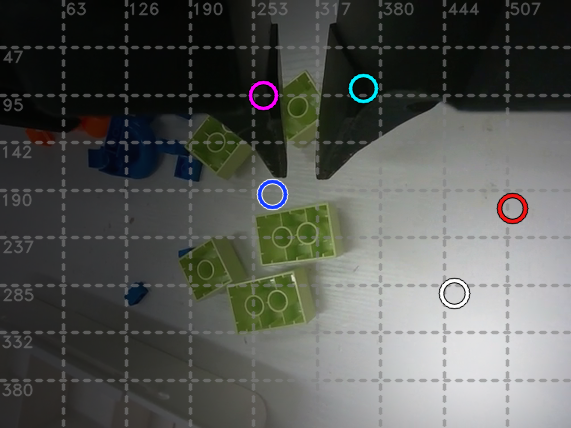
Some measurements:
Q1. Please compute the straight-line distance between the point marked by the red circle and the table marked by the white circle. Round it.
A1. 6 cm.

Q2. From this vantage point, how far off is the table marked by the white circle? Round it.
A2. 19 cm.

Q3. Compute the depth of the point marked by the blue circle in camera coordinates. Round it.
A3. 23 cm.

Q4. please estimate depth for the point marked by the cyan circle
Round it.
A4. 6 cm.

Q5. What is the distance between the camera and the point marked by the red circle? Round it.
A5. 18 cm.

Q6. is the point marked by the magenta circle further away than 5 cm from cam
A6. Yes.

